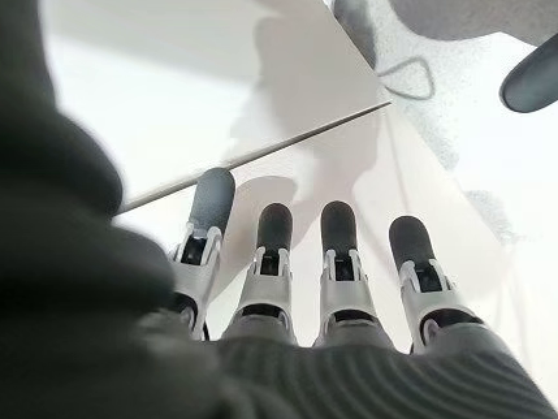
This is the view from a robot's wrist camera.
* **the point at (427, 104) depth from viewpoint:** 20.5 inches
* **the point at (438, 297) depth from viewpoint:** 3.9 inches
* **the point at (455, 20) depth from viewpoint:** 19.0 inches
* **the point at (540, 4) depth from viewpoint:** 17.5 inches
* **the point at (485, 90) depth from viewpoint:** 19.3 inches
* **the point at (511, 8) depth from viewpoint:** 17.9 inches
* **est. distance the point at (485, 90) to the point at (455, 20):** 3.7 inches
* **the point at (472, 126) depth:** 19.9 inches
